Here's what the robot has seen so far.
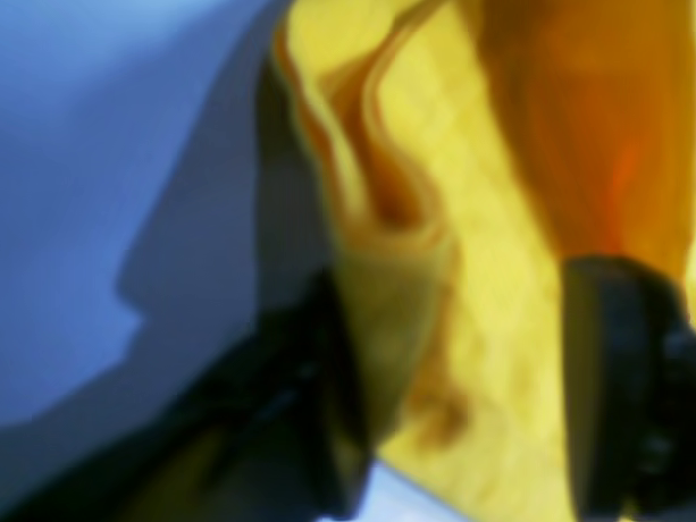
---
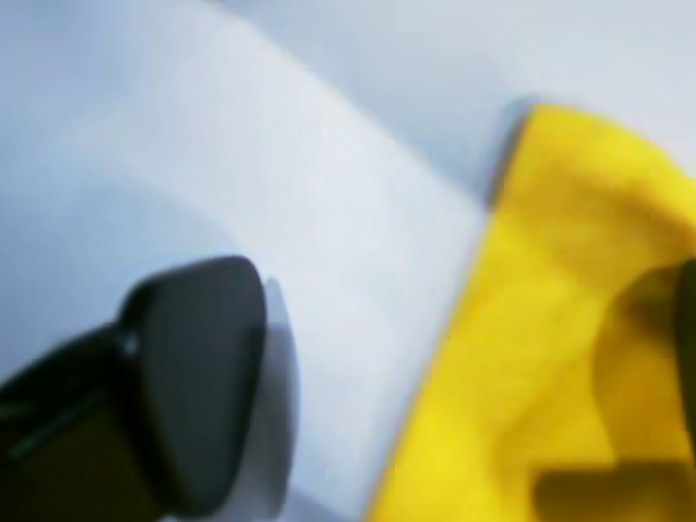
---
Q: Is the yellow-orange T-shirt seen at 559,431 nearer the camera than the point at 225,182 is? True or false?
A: true
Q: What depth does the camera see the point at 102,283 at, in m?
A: 0.137
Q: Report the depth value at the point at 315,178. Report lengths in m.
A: 0.130
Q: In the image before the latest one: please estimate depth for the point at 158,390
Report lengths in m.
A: 0.112
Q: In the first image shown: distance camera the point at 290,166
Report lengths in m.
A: 0.118
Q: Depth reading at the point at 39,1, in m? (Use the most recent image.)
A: 0.152
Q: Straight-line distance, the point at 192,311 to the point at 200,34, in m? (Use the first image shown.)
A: 0.050
